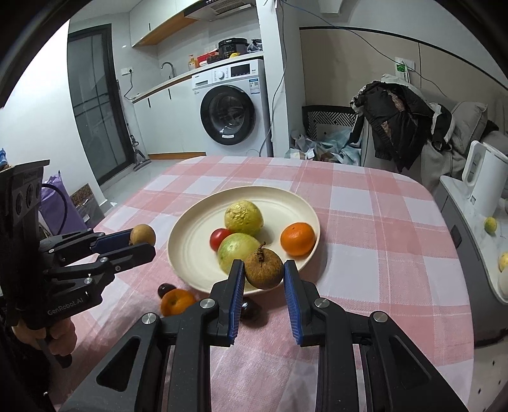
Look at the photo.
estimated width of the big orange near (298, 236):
4cm.
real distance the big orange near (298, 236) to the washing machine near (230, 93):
141cm.
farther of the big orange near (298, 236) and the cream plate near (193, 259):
The cream plate.
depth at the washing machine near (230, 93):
120cm.
